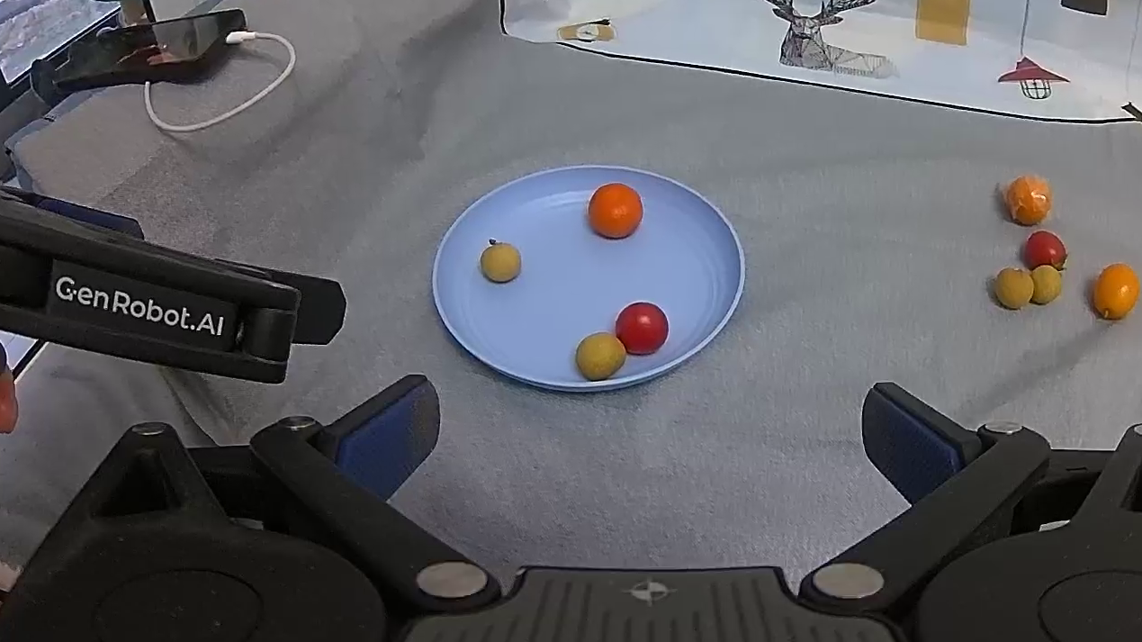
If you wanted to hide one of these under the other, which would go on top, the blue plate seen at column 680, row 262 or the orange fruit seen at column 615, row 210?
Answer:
The blue plate.
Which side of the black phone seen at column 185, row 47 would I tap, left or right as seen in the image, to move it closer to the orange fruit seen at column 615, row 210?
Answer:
Left.
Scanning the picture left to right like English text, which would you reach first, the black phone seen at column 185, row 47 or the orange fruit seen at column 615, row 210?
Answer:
The black phone.
